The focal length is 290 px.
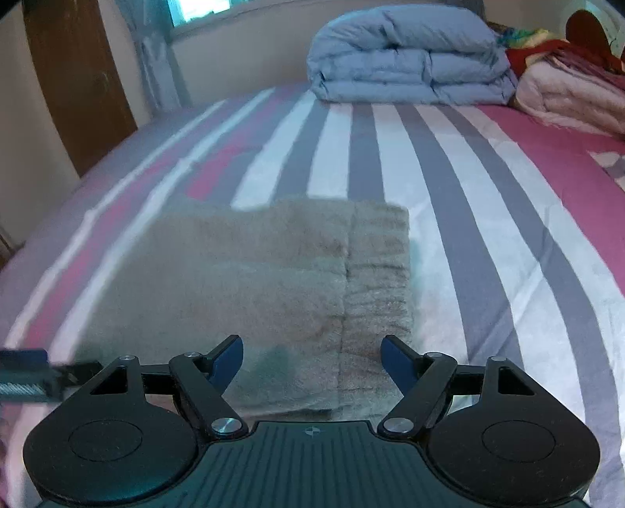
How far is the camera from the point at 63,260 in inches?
15.54

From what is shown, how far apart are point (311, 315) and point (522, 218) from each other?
251mm

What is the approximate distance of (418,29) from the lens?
49.9cm

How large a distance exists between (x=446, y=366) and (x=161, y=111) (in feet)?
5.916

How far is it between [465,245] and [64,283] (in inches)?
20.85

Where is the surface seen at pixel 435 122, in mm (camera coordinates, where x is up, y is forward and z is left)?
(248, 477, -227)

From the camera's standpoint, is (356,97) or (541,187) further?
(356,97)

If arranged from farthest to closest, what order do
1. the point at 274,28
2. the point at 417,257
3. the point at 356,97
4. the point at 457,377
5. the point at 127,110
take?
the point at 127,110, the point at 274,28, the point at 356,97, the point at 417,257, the point at 457,377

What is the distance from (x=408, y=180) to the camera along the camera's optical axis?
34.1 cm

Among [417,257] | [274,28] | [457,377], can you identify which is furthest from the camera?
[274,28]

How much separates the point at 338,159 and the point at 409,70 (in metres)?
0.400

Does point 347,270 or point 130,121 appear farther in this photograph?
point 130,121

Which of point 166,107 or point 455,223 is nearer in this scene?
point 455,223

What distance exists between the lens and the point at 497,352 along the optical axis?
0.168 m

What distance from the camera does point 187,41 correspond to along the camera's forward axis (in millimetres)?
1248

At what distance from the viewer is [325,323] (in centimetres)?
19.2

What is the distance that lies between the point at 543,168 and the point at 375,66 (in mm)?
457

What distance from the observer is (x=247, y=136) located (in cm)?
57.9

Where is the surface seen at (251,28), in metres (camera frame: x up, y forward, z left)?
(1.215, 1.206, 0.322)

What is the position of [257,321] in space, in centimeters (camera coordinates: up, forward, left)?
(-4.9, 20.6, 4.0)

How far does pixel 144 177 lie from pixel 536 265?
2.299 ft

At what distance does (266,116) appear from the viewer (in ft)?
2.214

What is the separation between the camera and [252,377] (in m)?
0.176
